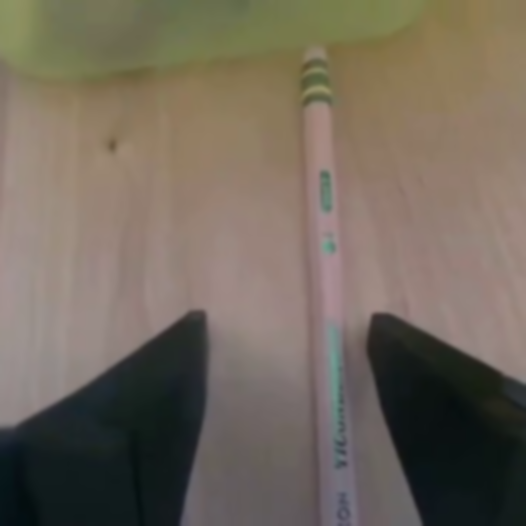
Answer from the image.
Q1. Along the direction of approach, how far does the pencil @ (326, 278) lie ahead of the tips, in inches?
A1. 0.3 inches

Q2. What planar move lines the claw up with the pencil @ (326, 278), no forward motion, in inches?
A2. right by 0.3 inches; up by 0.5 inches

